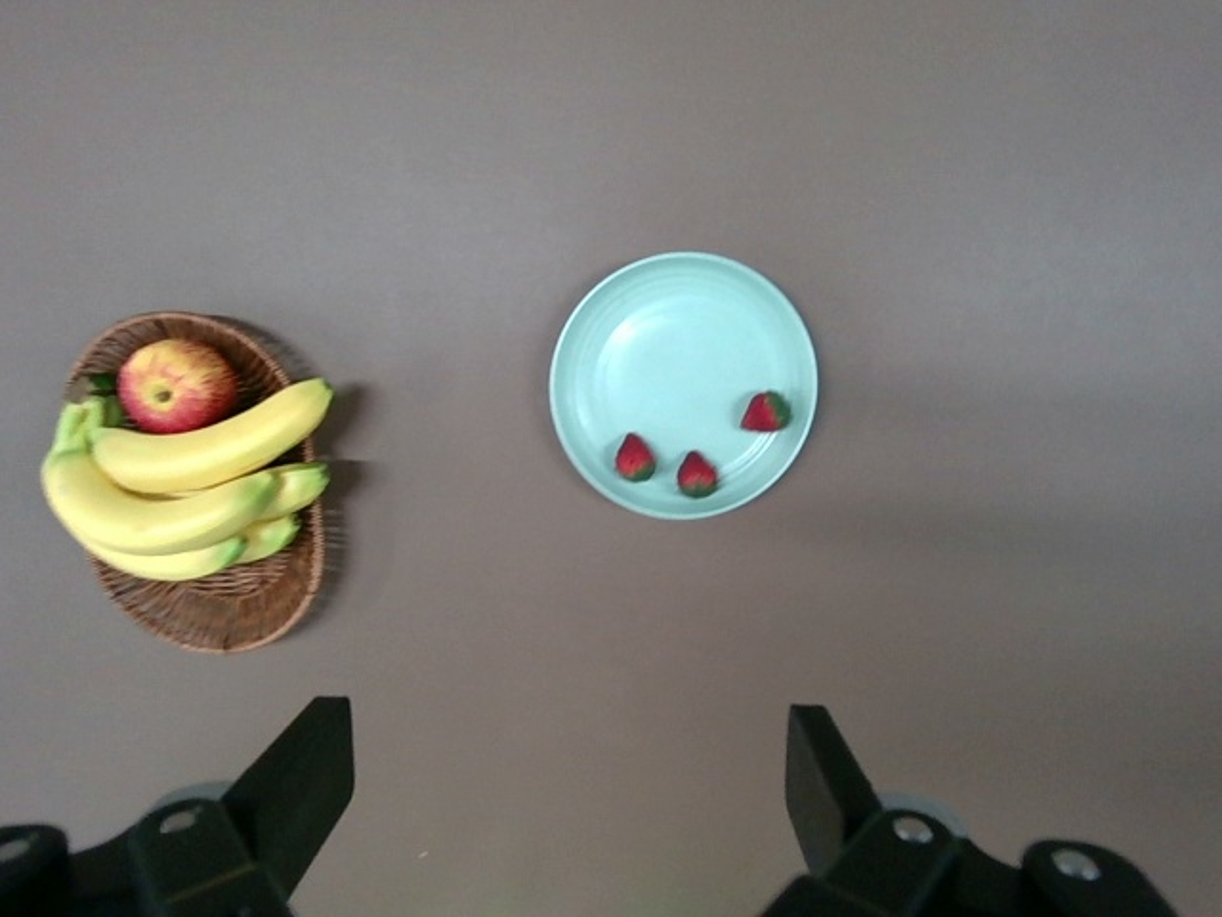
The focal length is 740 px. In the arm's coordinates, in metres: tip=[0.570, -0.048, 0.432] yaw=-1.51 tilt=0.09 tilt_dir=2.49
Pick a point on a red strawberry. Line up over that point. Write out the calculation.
Red strawberry: at (634, 459)
Spot straight below the gripper: (636, 462)
Gap right in the image ~ -0.002 m
Gap up in the image ~ 0.002 m
Image right, in the arm's axes = (cos(yaw), sin(yaw)) = (cos(-1.51), sin(-1.51)) = (0.061, -0.998)
Image up, in the arm's axes = (-sin(yaw), cos(yaw)) = (0.998, 0.061)
Move = gap right * image right + gap up * image up = -0.002 * (0.061, -0.998) + 0.002 * (0.998, 0.061) = (0.002, 0.002) m
Goal = tip + move = (0.570, -0.048) + (0.002, 0.002) = (0.572, -0.046) m
Length of the move = sqrt(0.002**2 + 0.002**2) = 0.003 m
Lined up before moving (within 0.02 m)? 0.003 < 0.02, so yes
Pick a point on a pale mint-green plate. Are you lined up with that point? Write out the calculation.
Pale mint-green plate: at (669, 348)
Spot straight below the gripper: (636, 462)
Gap right in the image ~ 0.025 m
Gap up in the image ~ 0.086 m
Image right, in the arm's axes = (cos(yaw), sin(yaw)) = (cos(-1.51), sin(-1.51)) = (0.061, -0.998)
Image up, in the arm's axes = (-sin(yaw), cos(yaw)) = (0.998, 0.061)
Move = gap right * image right + gap up * image up = 0.025 * (0.061, -0.998) + 0.086 * (0.998, 0.061) = (0.087, -0.020) m
Goal = tip + move = (0.570, -0.048) + (0.087, -0.020) = (0.657, -0.068) m
Length of the move = sqrt(0.087**2 + (-0.020)**2) = 0.089 m
Lined up (within 0.02 m)? 0.089 >= 0.02, so no
